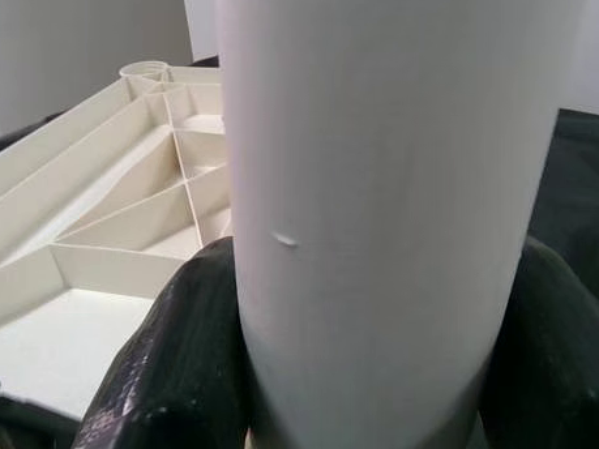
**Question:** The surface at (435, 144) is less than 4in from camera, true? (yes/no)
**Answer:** Yes.

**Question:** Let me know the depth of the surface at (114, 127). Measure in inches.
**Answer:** Around 20.4in.

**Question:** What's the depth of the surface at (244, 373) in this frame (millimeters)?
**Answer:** Around 70mm.

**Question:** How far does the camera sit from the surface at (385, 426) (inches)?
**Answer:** Around 2.5in.

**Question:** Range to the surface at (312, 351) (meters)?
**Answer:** Around 0.060m.

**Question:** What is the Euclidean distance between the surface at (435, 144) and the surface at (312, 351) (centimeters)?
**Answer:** Around 2.7cm.

